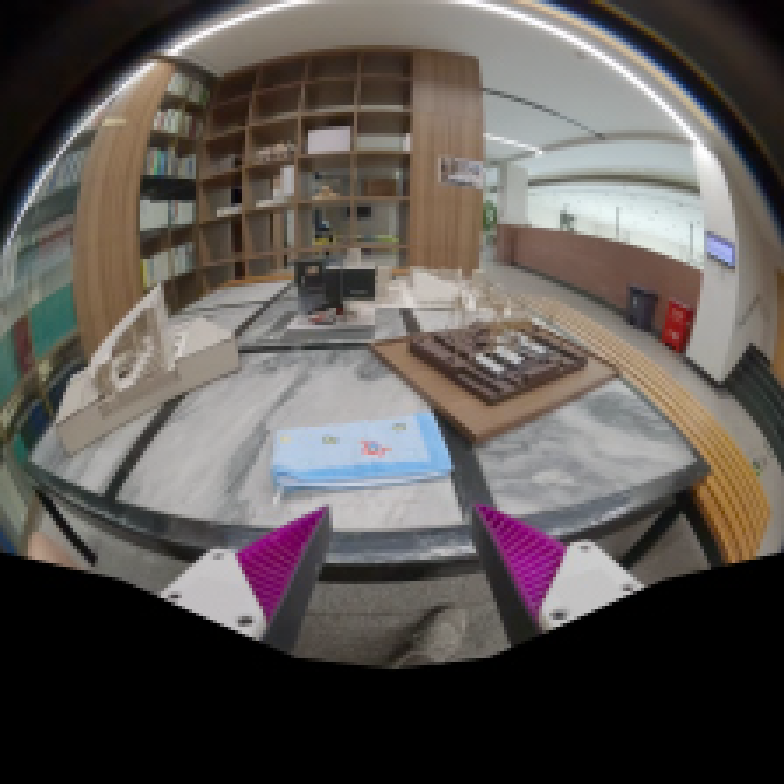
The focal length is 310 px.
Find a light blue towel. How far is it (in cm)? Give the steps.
Location: (404, 449)
Edge pixels: (276, 464), (443, 445)
Size in the image = sqrt((443 - 276)^2 + (464 - 445)^2) = 168 px
Actual size ≈ 24.4 cm
Distance = focal length * actual size / size in the image = 310 * 24.4 / 168 = 45.0 cm
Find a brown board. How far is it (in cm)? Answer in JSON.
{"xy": [470, 418], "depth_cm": 52.9}
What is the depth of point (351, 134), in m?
2.142
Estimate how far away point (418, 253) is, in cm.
268.6
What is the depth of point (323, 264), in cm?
96.8
